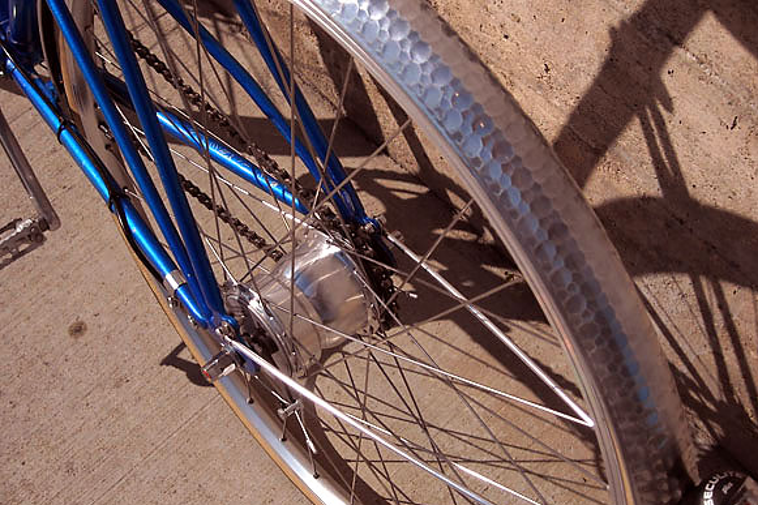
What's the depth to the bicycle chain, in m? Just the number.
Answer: 1.71
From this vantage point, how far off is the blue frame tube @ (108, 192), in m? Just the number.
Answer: 1.68
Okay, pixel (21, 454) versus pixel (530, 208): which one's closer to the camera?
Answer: pixel (530, 208)
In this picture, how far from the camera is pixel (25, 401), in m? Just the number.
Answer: 1.92
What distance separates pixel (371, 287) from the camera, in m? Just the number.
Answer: 1.62
